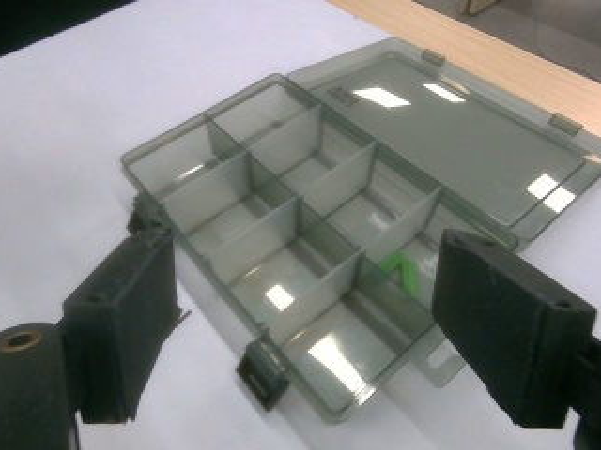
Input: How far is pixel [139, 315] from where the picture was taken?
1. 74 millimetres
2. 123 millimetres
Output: 1
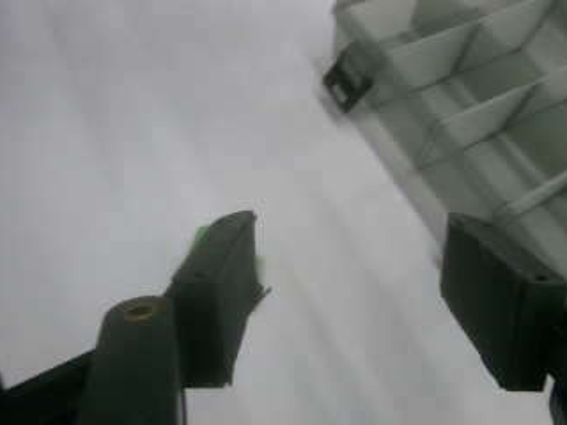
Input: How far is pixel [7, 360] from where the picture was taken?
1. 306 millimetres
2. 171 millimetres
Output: 2
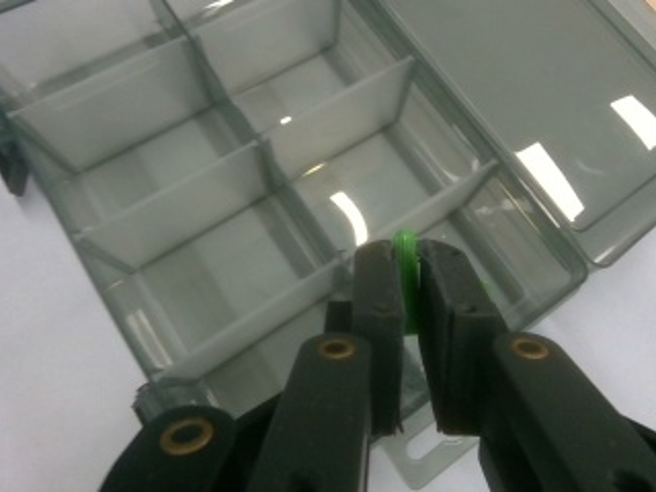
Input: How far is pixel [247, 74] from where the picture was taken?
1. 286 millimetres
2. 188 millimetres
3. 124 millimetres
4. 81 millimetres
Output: 2
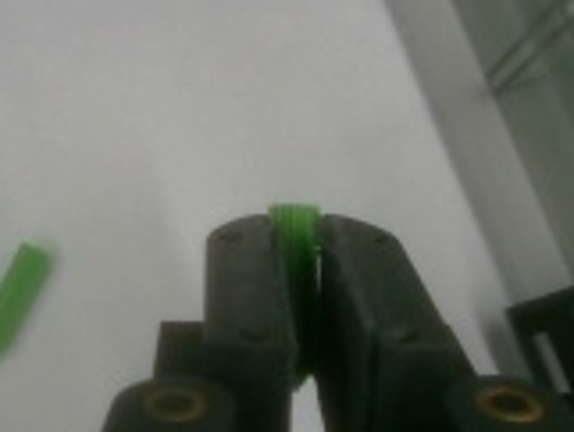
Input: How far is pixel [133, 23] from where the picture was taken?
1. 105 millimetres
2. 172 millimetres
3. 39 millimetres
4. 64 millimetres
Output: 2
